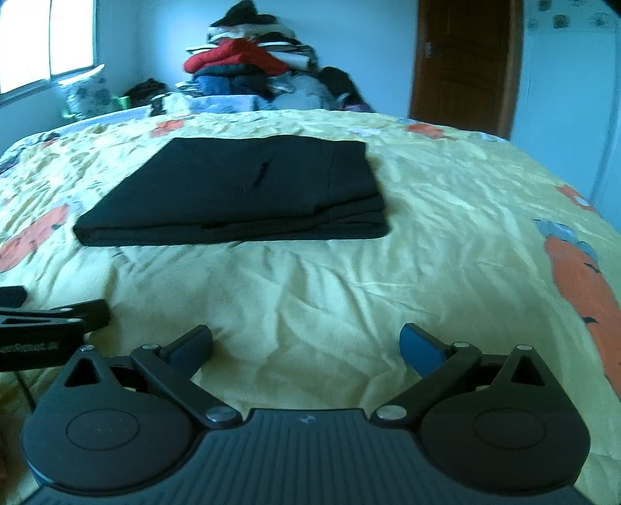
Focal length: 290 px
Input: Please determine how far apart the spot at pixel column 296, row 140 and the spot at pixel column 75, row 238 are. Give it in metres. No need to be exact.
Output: 0.26 m
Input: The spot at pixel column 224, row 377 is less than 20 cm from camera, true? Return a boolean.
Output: true
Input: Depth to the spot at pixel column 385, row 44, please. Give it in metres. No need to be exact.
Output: 1.79 m
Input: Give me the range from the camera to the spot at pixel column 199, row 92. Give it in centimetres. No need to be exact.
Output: 152 cm
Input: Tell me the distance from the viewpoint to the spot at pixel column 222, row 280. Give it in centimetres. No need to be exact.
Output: 18 cm
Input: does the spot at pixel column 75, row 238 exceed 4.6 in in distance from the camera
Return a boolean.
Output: true
